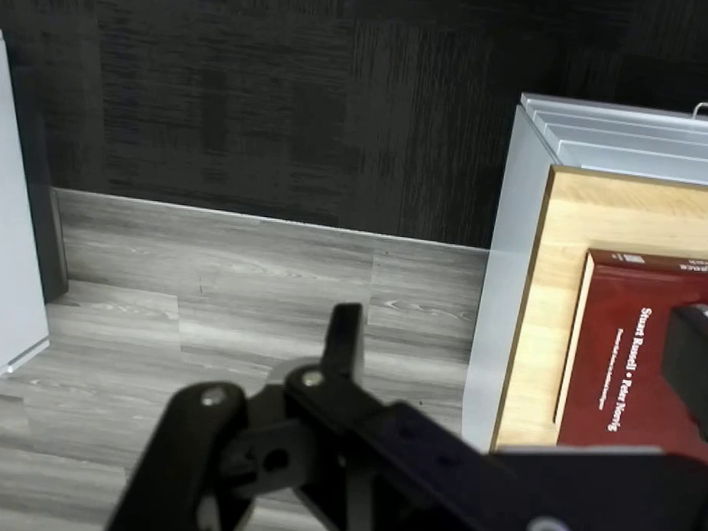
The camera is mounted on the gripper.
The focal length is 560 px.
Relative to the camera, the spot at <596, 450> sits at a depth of 94 millimetres.
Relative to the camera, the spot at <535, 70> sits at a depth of 1235 millimetres.
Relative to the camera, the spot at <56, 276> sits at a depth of 1663 millimetres.
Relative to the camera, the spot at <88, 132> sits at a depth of 1496 millimetres.
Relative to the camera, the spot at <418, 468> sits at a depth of 83 millimetres.
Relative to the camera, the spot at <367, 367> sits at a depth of 1623 millimetres.
